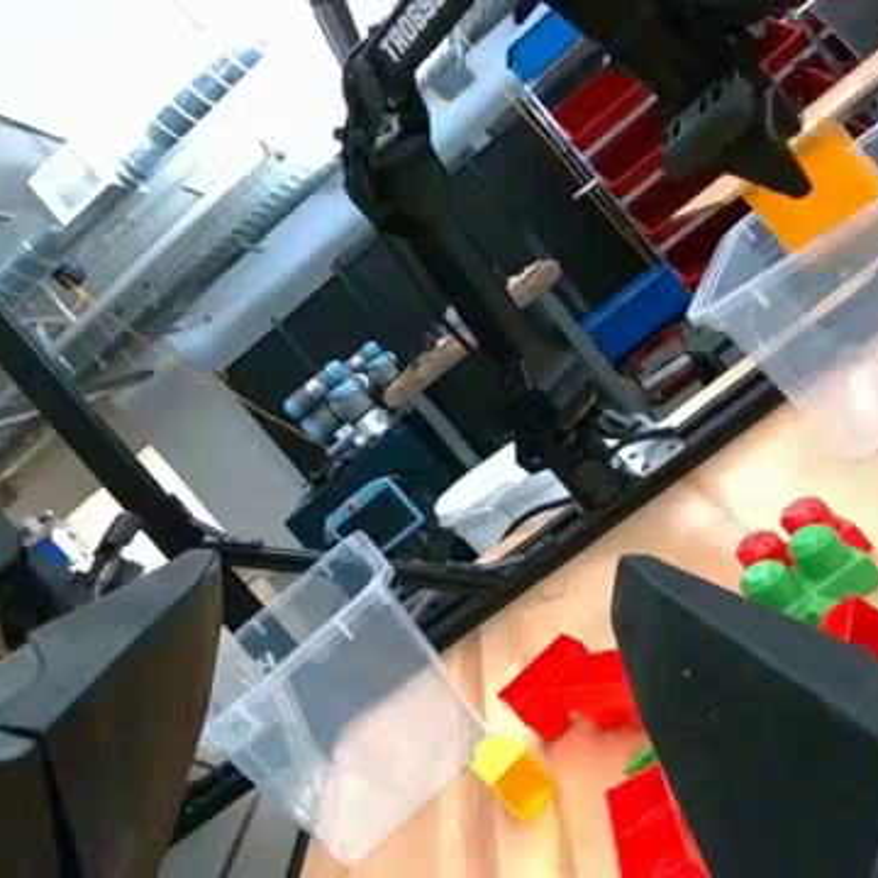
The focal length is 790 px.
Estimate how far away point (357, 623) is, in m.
0.53
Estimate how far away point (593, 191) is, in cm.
461.4
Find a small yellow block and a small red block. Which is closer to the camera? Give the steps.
Small yellow block: at (513, 771), depth ≈ 46.3 cm
Small red block: at (862, 623), depth ≈ 29.4 cm
Compare the depths: 29.4 < 46.3
Closer to the camera: small red block
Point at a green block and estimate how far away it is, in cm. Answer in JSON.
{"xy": [840, 571], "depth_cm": 41.7}
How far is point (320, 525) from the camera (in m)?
3.02
